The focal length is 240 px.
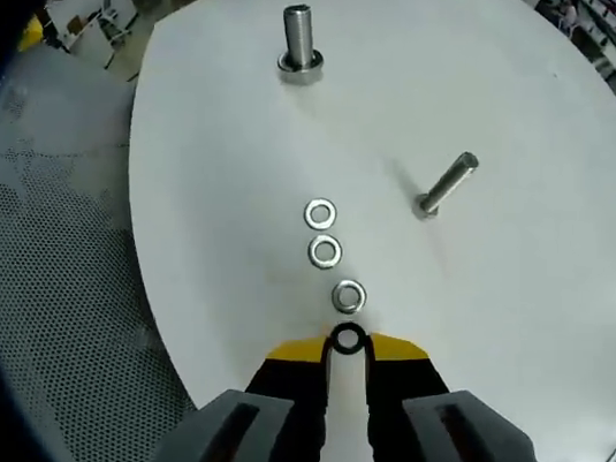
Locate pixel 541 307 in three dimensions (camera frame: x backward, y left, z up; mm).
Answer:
(-115, -176, -61)

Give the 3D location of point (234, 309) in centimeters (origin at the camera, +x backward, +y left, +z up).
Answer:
(-13.9, 4.6, -4.7)

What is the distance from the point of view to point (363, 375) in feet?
0.402

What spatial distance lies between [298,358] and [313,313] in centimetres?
5.1

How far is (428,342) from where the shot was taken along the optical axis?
12.3 centimetres

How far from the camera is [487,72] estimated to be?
17.4 cm

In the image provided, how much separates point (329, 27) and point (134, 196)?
0.263 metres

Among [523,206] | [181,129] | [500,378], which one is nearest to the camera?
[500,378]

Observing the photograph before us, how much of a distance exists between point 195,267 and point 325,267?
8.5 cm

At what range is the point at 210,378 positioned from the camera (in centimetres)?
12.9

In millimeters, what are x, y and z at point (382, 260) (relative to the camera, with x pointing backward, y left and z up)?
(-138, -44, -18)

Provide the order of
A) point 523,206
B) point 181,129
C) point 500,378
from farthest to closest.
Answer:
point 181,129
point 523,206
point 500,378

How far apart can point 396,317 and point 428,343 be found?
2.8 centimetres

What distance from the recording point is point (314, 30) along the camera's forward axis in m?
0.203

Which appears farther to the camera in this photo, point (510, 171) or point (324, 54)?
point (324, 54)

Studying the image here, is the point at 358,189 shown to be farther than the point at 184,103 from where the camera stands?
No

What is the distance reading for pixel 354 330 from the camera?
12.4cm

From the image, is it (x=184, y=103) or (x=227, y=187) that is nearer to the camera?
(x=227, y=187)

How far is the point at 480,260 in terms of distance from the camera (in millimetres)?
131

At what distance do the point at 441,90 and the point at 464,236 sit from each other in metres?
0.136

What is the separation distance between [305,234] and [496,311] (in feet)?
0.457

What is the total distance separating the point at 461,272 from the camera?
0.131 metres

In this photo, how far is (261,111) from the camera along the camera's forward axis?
174 millimetres
